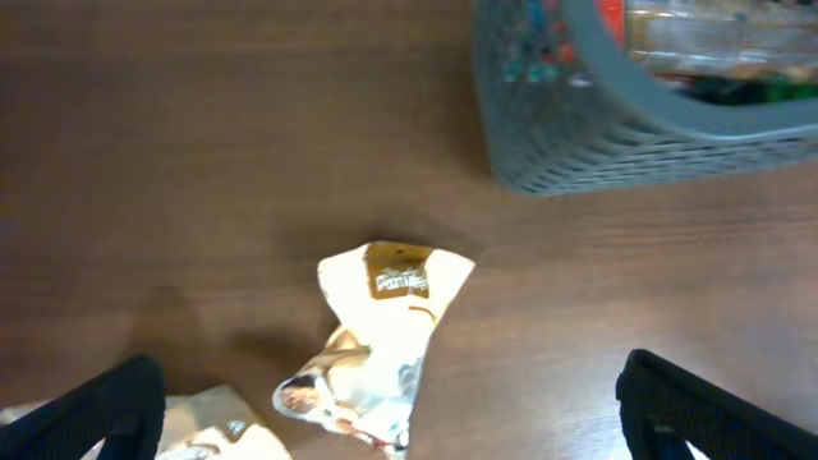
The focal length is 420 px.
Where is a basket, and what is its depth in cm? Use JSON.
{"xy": [592, 129], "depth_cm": 24.7}
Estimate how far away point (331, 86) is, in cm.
47.0
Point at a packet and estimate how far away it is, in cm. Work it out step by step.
Pixel: (390, 283)
Opposite edges: (335, 432), (404, 244)
Apparent span = √((404 − 335)² + (432 − 244)²) = 200 px
True span ≈ 17.6 cm
Depth = focal length × true span / apparent span = 420 × 17.6 / 200 = 37.0 cm
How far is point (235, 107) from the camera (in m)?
0.454
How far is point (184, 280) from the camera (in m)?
0.412
